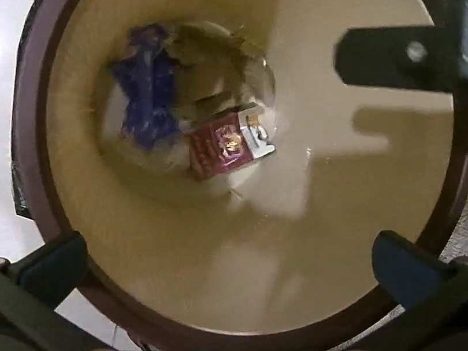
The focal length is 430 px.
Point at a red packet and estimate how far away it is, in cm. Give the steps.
Position in the image: (222, 144)
Endpoints: (189, 156), (263, 128)
Size in the image = sqrt((263 - 189)^2 + (156 - 128)^2) = 79 px
Actual size: about 8.3 cm
Depth = focal length * actual size / size in the image = 430 * 8.3 / 79 = 45.2 cm
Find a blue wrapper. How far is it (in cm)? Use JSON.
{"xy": [147, 94], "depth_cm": 37.6}
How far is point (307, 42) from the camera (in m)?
0.350
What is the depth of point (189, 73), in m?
0.400
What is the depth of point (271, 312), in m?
0.226
